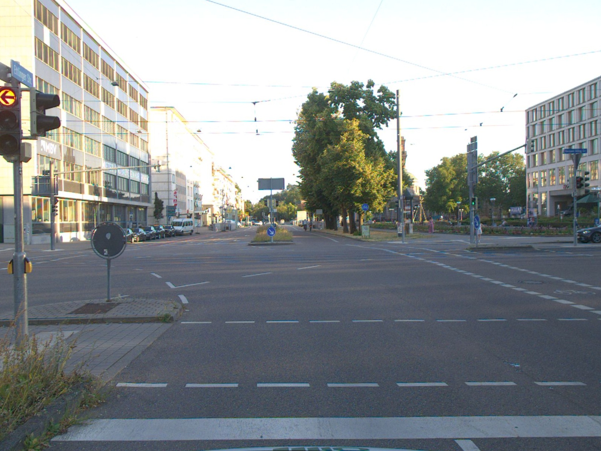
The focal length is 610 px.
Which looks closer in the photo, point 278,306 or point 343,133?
point 278,306

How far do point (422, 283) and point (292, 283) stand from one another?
3.27m

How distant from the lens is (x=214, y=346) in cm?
784

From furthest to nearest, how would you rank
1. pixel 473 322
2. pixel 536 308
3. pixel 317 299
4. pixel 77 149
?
pixel 77 149 → pixel 317 299 → pixel 536 308 → pixel 473 322

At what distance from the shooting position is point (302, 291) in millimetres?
13836

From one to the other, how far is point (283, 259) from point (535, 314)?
1441 cm

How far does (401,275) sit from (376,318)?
7.54m

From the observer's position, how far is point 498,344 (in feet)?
26.1

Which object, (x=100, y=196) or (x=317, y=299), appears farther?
(x=100, y=196)

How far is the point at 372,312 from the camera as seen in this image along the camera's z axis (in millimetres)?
10813

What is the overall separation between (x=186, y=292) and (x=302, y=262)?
898 centimetres

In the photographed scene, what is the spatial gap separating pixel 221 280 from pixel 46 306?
5.66 metres

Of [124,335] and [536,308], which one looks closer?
[124,335]

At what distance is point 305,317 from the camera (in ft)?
33.6

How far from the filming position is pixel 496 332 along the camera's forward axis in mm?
8909

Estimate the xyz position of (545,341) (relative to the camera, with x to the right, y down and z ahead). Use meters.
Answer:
(3.31, 1.49, 8.26)

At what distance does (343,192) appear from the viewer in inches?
2428

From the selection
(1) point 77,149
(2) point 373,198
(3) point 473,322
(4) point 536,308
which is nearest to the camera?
(3) point 473,322

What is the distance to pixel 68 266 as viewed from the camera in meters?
23.4

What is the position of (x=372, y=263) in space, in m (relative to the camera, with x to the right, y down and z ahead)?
(2.49, 1.25, 21.15)

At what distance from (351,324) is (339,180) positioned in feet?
166

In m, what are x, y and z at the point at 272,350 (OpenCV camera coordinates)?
(-0.35, 1.50, 7.65)

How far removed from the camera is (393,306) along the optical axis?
1159 cm
